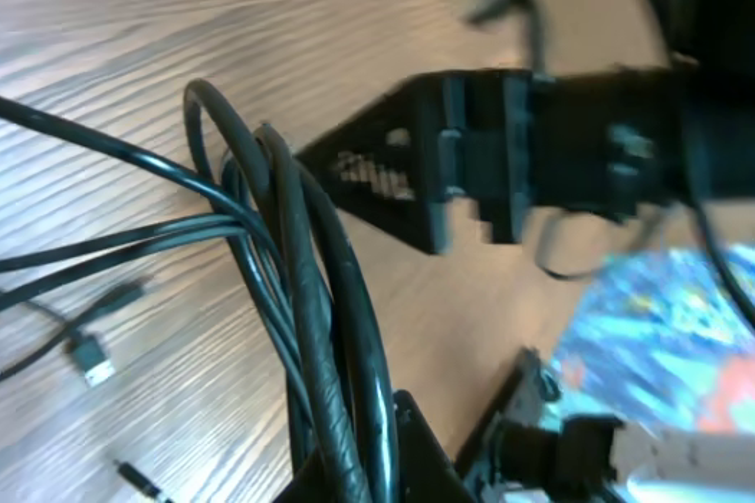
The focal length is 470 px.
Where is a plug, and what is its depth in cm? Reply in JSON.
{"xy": [88, 354], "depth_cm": 27.1}
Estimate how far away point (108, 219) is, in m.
0.288
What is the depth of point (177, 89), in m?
0.328
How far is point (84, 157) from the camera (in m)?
0.282
